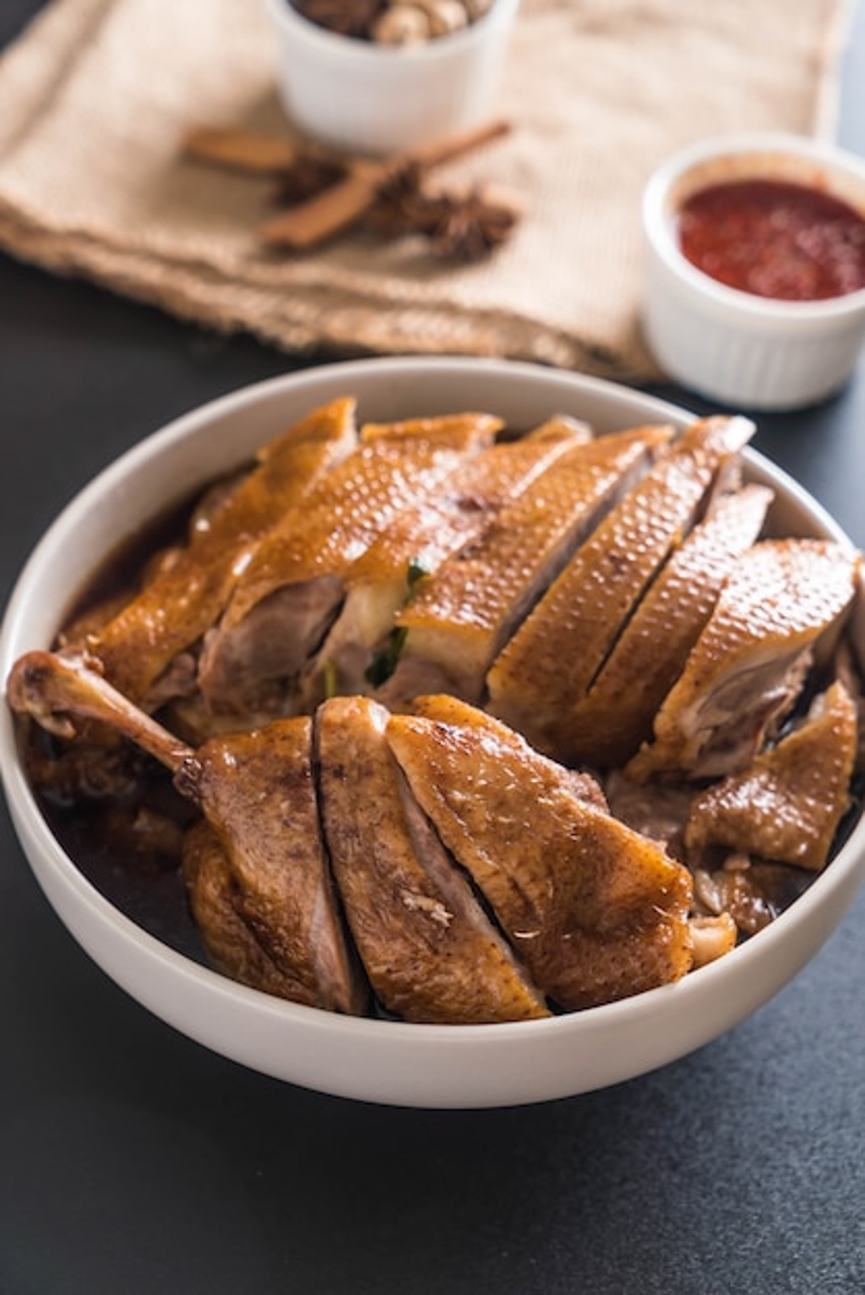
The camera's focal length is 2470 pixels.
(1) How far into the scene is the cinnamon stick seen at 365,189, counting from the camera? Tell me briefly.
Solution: The cinnamon stick seen at 365,189 is at a depth of 742 millimetres.
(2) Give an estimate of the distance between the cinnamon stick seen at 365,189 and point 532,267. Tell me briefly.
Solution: A string stretched from the cinnamon stick seen at 365,189 to point 532,267 would measure 56 millimetres.
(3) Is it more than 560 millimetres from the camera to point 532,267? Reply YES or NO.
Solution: YES.
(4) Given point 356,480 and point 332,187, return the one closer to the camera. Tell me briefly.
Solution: Between point 356,480 and point 332,187, the lens is nearest to point 356,480.
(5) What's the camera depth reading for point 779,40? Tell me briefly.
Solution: From the viewpoint of this photo, point 779,40 is 815 millimetres away.
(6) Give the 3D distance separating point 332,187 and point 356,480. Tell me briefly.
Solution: The Euclidean distance from point 332,187 to point 356,480 measures 218 millimetres.
